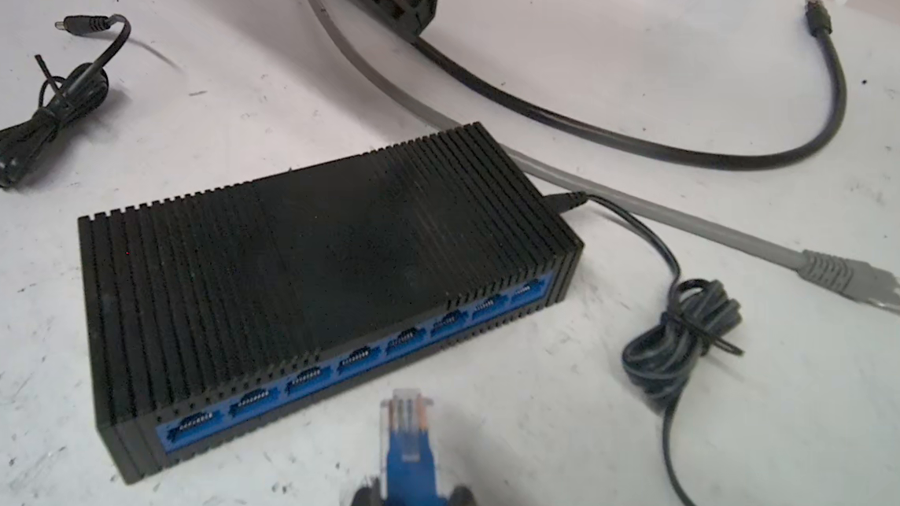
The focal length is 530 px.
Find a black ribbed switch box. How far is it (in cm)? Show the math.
Pixel: (315, 252)
Edge pixels: (90, 358), (523, 174)
Span in pixels = √((523 − 90)² + (358 − 174)²) = 470 px
Real span ≈ 13.9 cm
Depth = focal length × real span ÷ span in pixels = 530 × 13.9 ÷ 470 = 15.7 cm
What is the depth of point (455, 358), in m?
0.17
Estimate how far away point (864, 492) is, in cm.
15.2
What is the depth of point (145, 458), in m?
0.13
